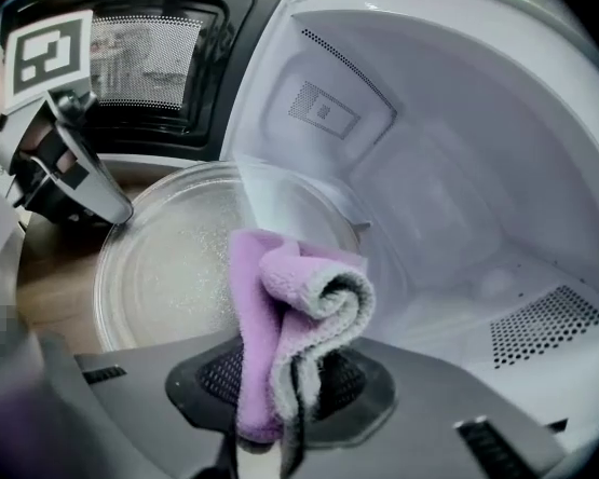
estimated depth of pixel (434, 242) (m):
0.238
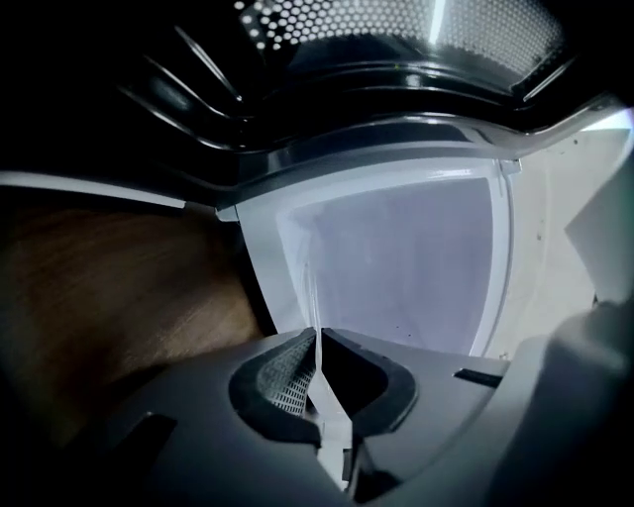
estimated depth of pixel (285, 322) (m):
0.120
